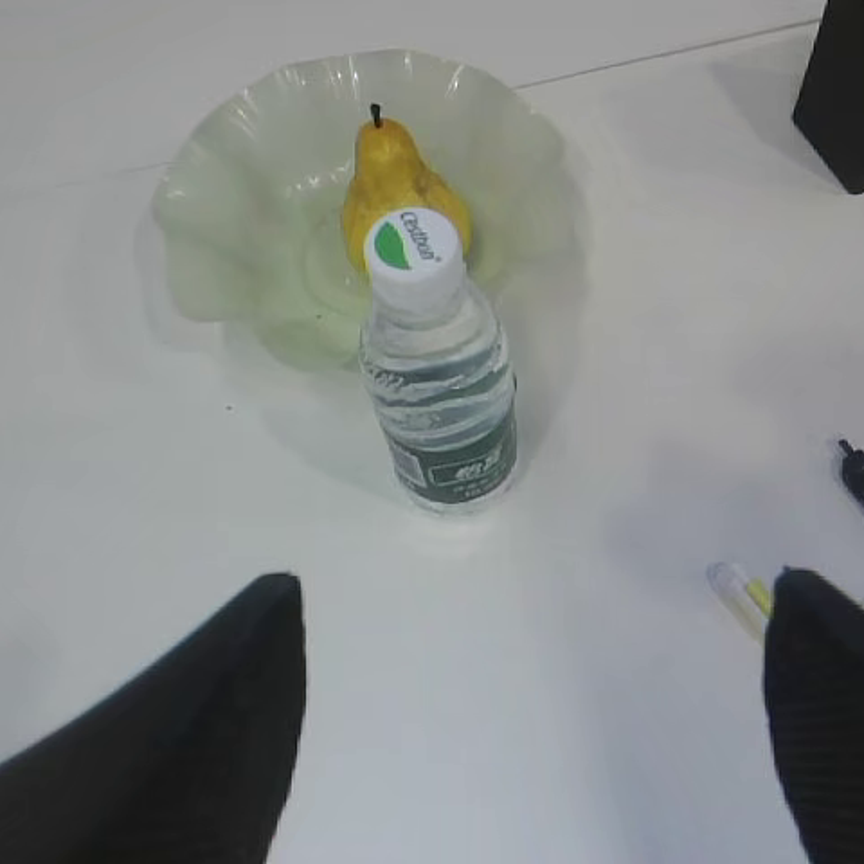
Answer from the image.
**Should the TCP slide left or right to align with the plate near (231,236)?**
left

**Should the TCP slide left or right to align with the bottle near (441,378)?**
left

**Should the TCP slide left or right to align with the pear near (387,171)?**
left

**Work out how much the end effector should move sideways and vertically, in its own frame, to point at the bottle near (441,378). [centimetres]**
left 3.1 centimetres, then down 3.5 centimetres

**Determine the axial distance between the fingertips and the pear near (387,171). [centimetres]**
34.9 centimetres

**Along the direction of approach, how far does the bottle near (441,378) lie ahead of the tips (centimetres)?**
20.3 centimetres

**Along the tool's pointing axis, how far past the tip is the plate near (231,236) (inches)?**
15.2 inches

